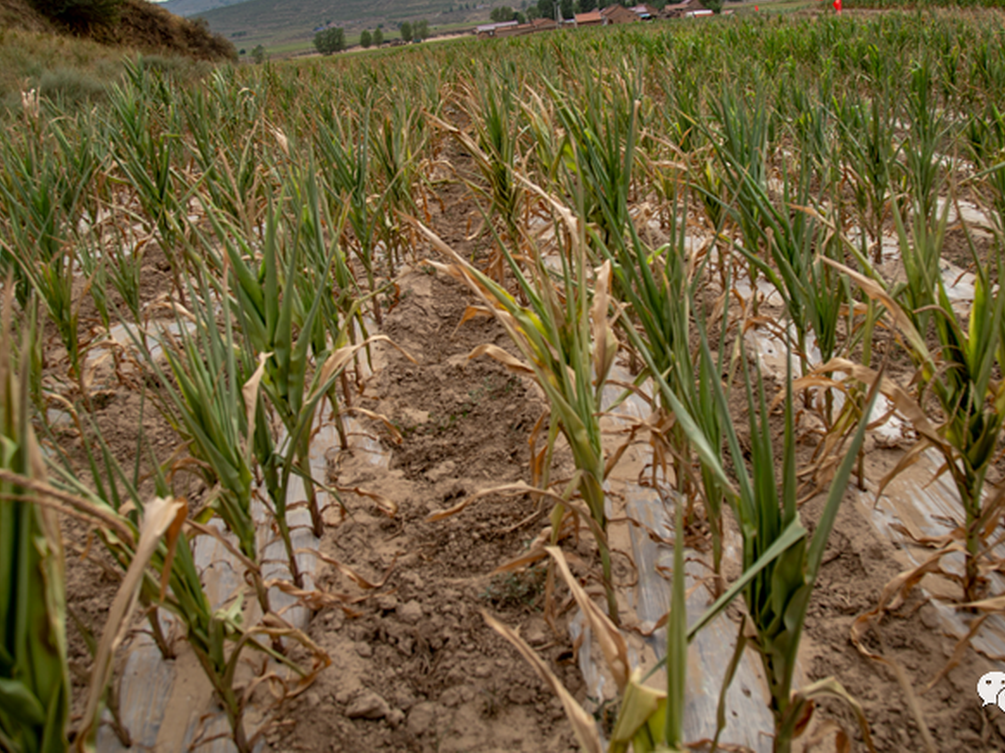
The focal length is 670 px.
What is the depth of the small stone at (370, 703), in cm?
107.1
